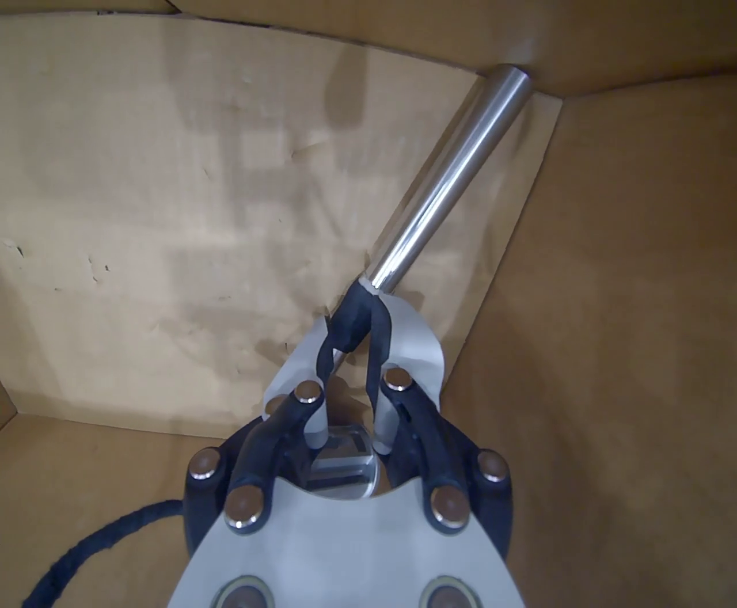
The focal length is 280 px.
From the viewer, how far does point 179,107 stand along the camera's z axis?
125 mm

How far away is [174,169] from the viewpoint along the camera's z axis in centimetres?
13.7

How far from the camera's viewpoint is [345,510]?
6.1cm

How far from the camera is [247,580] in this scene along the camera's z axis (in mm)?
51

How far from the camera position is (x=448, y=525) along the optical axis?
5.7cm

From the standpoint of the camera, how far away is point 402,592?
0.050 metres

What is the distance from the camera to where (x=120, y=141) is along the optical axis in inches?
5.05

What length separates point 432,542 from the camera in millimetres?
57

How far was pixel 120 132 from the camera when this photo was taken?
0.414 feet
